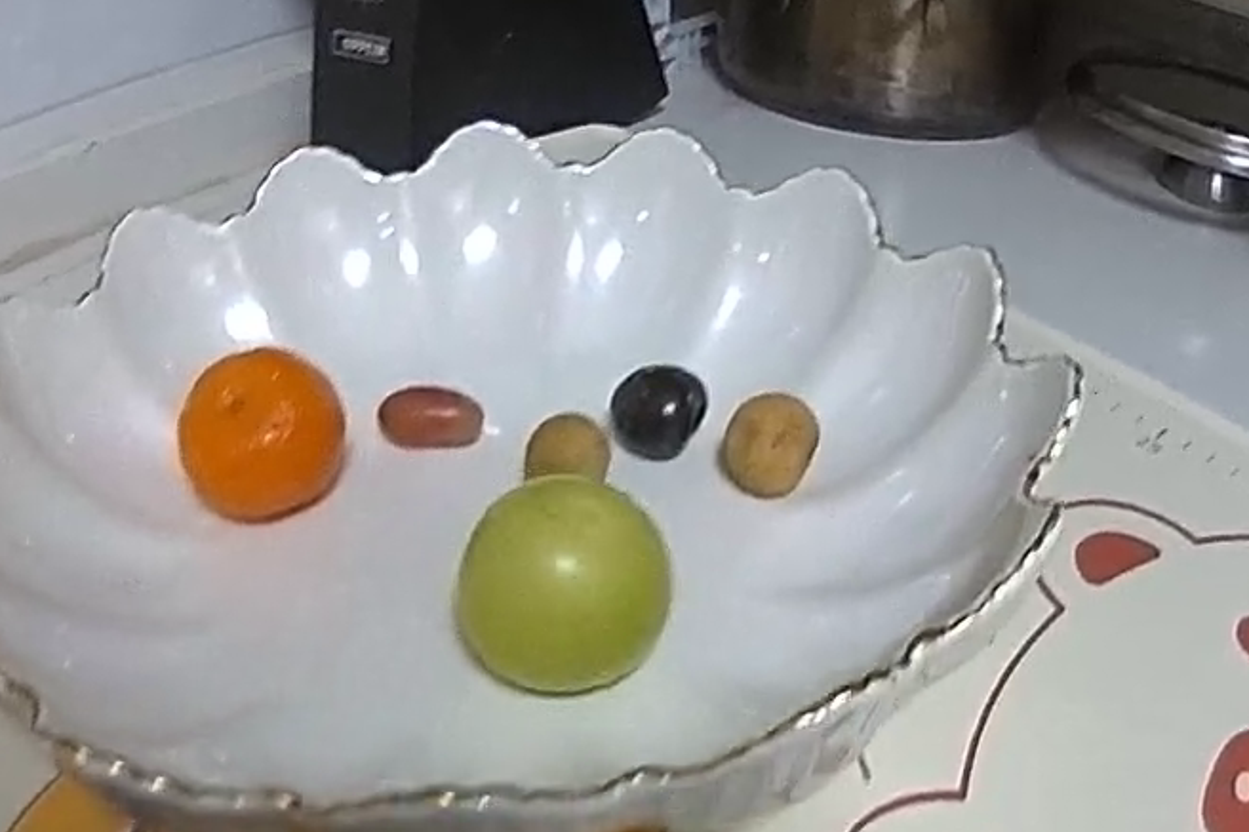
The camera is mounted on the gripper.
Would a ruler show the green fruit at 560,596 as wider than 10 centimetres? No
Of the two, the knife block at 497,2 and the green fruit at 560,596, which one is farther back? The knife block
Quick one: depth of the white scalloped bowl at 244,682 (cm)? Roughly 27.7 centimetres
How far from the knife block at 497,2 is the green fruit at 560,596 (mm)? Roughly 342 millimetres
